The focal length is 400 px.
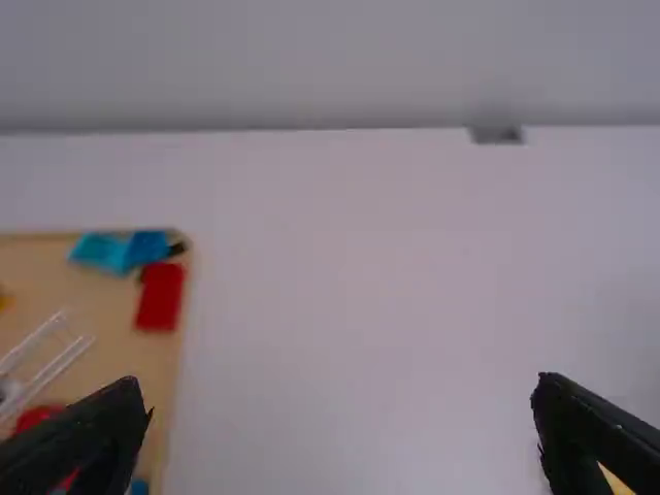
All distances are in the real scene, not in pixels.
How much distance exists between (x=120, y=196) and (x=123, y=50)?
163 mm

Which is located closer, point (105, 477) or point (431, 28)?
point (105, 477)

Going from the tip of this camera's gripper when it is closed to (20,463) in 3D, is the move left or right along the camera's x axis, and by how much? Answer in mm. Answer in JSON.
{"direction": "left", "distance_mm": 48}

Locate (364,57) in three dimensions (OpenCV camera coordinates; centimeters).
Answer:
(2.9, -21.9, 45.2)

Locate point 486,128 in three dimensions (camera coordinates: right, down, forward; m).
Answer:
(0.190, -0.159, 0.517)

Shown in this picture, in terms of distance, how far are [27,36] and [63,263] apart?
252mm

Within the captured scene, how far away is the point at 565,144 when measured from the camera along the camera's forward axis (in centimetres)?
50.4

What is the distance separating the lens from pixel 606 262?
0.417 m

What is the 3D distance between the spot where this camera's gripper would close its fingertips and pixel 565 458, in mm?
49

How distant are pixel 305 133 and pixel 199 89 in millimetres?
139

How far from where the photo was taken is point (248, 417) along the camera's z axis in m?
0.339

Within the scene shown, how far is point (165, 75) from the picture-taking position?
0.472 metres

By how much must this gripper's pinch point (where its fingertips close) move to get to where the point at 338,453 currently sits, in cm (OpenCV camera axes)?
(-0.1, 13.0, 23.1)

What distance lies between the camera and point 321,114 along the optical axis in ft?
1.711

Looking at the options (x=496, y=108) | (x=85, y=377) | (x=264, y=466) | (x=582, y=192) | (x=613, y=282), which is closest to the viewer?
(x=264, y=466)

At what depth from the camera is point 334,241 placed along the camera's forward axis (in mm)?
425

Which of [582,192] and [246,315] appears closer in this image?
[246,315]

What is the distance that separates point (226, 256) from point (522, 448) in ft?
1.057

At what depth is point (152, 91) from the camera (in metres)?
0.490

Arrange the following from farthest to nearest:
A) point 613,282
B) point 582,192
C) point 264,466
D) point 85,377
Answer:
point 582,192 → point 613,282 → point 85,377 → point 264,466

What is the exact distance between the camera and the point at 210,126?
538 mm

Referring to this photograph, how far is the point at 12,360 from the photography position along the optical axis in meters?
0.343

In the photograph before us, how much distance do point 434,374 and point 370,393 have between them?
0.060 meters

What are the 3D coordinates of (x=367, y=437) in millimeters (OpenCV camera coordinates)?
(24, 154, 332)

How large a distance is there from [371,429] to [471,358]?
11.1 centimetres

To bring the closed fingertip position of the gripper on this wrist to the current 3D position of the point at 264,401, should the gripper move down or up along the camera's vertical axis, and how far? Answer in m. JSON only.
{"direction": "down", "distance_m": 0.095}

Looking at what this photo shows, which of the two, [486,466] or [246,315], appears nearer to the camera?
[486,466]
